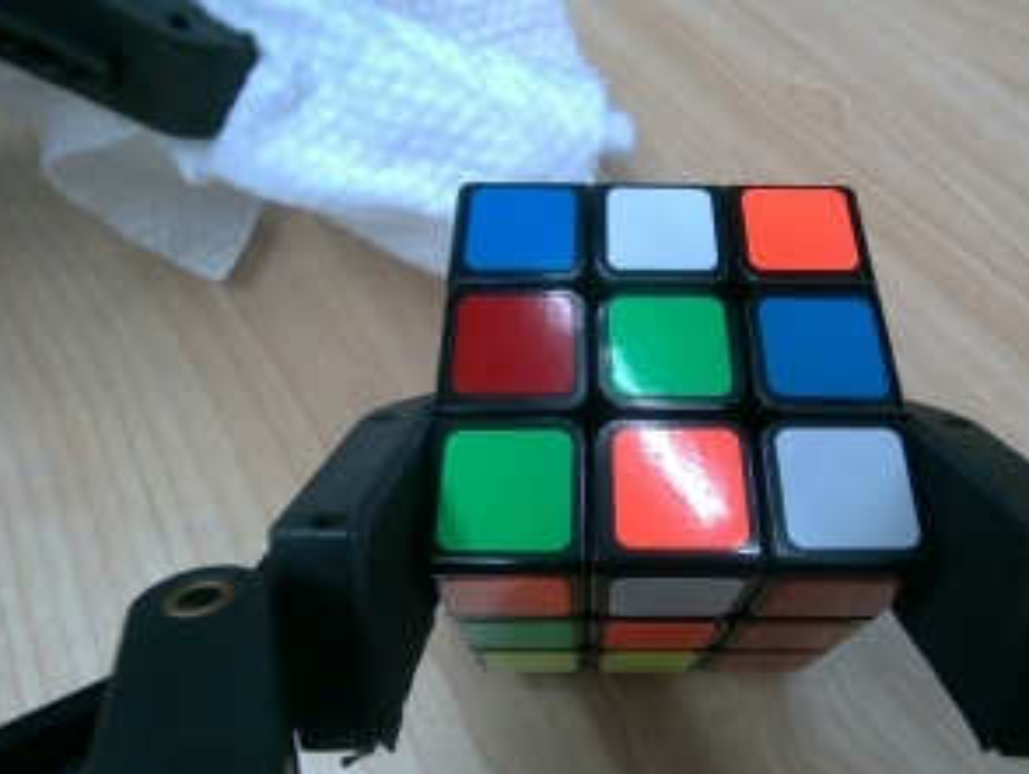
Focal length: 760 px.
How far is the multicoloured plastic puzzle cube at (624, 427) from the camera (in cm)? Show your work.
Real size ≈ 4.7 cm
Endpoints: (439, 427), (901, 427)
Apparent size = 901 - 439 = 462 px
Depth = focal length × real size / apparent size = 760 × 4.7 / 462 = 7.7 cm
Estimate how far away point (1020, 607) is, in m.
0.063
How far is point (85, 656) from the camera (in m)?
0.142
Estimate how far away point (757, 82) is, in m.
0.215
